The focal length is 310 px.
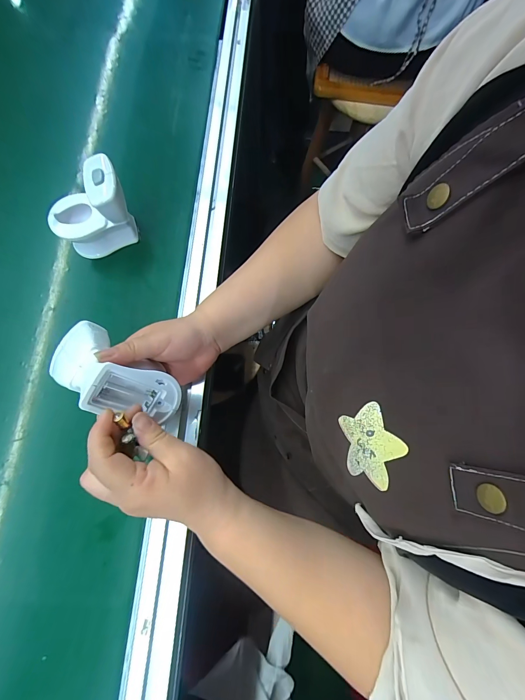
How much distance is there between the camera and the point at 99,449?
8.80 inches

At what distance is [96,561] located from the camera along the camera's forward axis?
0.33 metres

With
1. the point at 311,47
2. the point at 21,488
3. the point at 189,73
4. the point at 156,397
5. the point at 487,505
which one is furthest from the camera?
the point at 311,47

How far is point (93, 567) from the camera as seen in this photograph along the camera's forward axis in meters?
0.32

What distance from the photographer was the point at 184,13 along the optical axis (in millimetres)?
532

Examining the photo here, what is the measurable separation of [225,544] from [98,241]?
1.277 feet

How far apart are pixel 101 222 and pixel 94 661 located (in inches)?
18.68

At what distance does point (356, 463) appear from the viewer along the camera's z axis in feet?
0.84

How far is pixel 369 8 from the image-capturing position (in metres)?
0.65

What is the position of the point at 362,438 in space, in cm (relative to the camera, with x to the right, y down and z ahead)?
(8.2, 7.2, 25.0)

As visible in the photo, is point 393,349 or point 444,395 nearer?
point 444,395

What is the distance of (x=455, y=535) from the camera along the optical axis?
0.19 meters

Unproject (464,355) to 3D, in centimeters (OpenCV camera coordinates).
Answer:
(12.9, 0.4, 19.6)

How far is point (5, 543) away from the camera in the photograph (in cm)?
32.7

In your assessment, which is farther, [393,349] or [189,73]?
[189,73]

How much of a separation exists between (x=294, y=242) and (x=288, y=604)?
0.36 metres

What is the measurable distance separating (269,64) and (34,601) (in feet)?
4.26

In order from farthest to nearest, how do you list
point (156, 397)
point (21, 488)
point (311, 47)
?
point (311, 47)
point (21, 488)
point (156, 397)

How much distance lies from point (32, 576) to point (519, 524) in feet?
1.41

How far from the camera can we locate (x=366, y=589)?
0.26 metres

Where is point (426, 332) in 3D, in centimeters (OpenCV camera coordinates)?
(11.4, -1.2, 21.3)

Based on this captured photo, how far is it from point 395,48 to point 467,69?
0.76m

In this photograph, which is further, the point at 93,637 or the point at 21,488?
the point at 21,488
